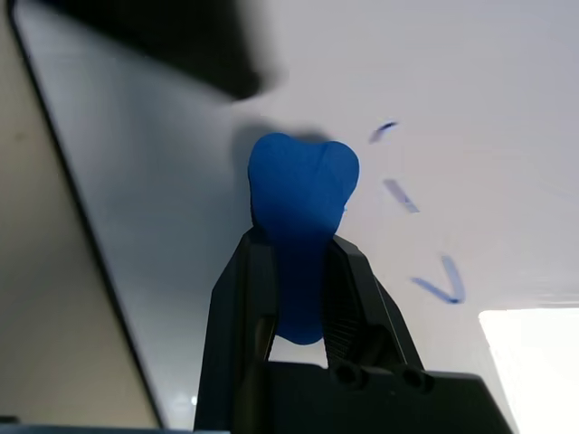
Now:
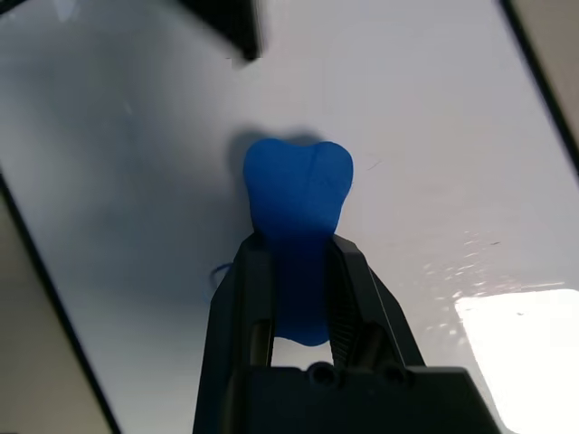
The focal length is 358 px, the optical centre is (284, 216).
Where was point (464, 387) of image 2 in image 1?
on the gripper
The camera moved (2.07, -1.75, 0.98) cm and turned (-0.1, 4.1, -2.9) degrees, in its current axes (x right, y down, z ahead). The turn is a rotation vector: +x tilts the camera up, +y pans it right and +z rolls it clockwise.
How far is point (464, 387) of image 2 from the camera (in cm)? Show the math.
Match in image 1: it moves with the camera, so can't triangulate
Estimated depth ~ 6.6 cm
